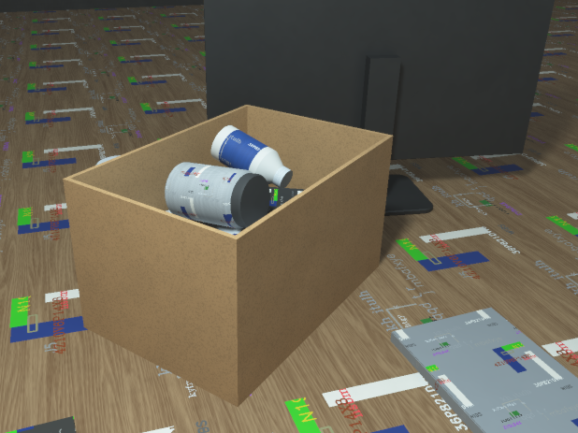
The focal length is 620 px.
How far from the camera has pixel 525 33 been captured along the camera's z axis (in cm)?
114.4

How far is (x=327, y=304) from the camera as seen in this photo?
2.845ft

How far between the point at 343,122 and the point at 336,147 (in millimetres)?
208

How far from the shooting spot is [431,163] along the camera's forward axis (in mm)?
1412

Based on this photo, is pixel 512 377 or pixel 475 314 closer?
pixel 512 377

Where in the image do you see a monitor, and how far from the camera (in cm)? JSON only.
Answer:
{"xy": [384, 40], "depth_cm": 110.0}

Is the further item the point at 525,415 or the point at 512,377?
the point at 512,377

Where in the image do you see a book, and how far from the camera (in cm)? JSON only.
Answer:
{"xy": [510, 390], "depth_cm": 74.1}

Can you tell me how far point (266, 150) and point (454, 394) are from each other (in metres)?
0.401

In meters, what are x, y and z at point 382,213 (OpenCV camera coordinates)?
(0.142, -0.004, 0.959)

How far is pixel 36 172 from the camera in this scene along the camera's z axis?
1.305 meters

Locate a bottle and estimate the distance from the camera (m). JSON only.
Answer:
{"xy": [250, 156], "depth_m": 0.878}

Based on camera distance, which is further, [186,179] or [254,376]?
[186,179]

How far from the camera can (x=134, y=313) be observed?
0.762 m

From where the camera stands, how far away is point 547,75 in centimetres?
216.0

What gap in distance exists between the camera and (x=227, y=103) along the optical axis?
1096 millimetres

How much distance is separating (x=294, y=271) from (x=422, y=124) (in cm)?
55.5

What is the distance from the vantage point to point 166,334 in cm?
74.1

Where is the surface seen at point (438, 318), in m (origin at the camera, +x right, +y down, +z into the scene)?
(0.208, 0.142, 0.887)

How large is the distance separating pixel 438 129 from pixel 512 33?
210 mm
